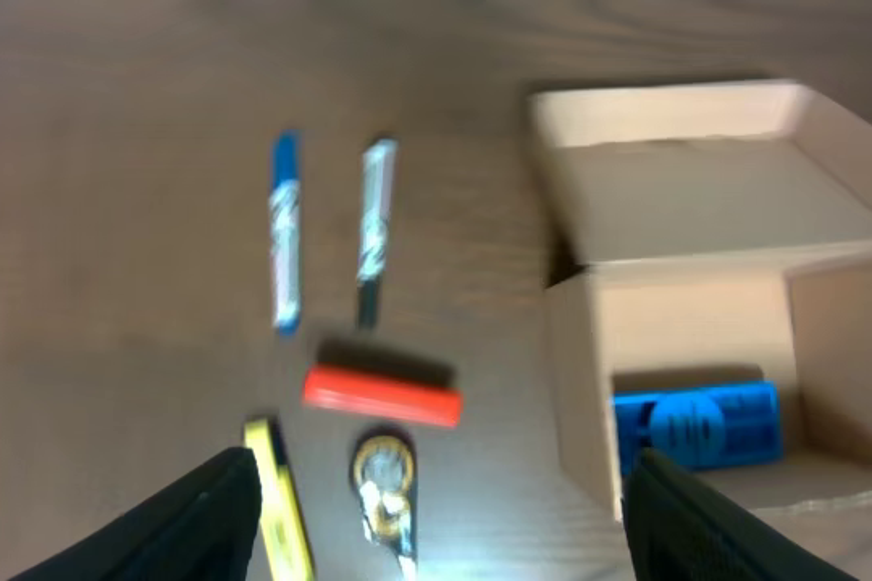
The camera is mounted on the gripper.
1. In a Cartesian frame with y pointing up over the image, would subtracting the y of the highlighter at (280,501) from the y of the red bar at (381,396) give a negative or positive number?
Positive.
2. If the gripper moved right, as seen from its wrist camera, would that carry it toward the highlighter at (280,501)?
No.
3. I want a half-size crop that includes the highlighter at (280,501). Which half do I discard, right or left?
Right.
